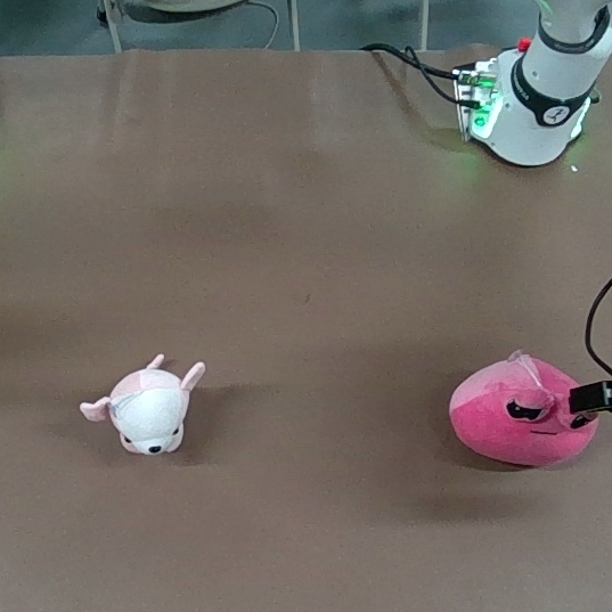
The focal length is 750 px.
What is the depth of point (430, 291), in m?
1.201
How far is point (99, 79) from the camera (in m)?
1.359
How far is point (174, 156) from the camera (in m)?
1.288
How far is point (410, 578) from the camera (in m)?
1.038
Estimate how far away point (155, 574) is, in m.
1.049
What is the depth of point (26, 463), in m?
1.111
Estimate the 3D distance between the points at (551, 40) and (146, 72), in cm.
66.8
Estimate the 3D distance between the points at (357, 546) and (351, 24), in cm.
201.4
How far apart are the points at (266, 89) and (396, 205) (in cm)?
32.0
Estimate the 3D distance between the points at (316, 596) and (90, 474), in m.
0.366
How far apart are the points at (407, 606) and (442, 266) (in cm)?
54.0
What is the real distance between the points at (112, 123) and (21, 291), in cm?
35.4
